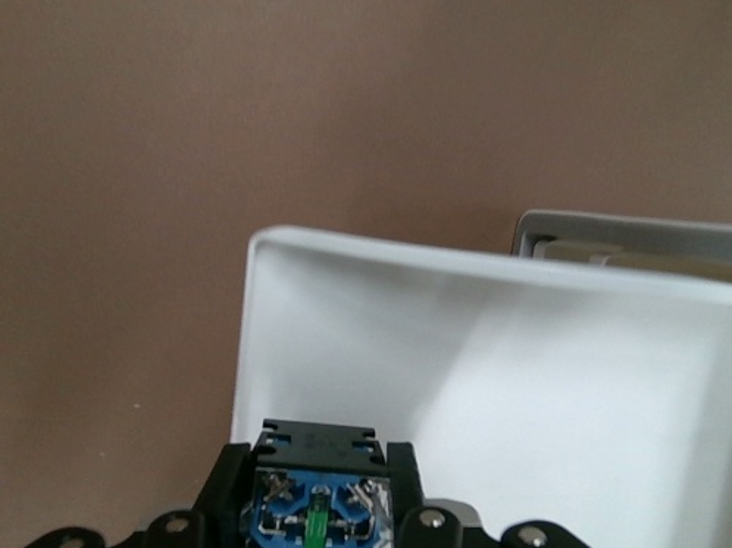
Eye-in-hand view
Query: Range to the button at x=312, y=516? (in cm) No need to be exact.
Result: 14
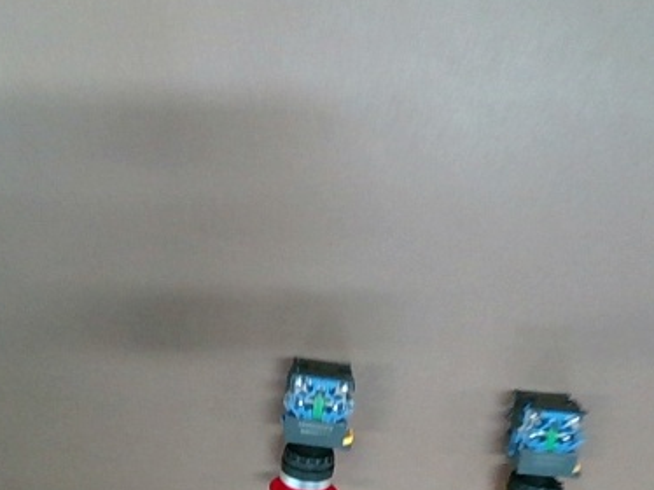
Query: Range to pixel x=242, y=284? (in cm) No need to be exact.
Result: 36
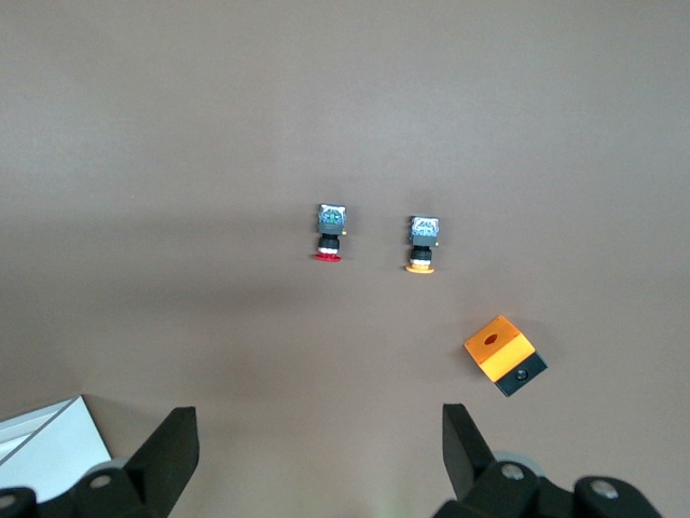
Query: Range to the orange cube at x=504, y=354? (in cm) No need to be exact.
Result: 55
